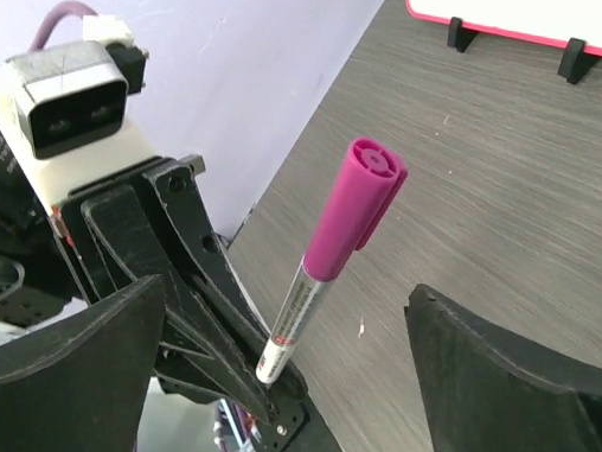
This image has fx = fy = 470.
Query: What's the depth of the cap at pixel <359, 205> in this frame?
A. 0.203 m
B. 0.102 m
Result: B
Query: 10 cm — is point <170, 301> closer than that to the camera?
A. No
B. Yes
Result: A
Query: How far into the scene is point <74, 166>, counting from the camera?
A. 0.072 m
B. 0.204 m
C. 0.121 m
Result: B
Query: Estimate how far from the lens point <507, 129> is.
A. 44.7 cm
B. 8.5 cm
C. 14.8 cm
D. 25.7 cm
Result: A
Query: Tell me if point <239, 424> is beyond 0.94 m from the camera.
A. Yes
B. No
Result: B
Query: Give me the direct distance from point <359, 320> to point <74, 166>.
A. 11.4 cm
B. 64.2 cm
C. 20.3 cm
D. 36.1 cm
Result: D
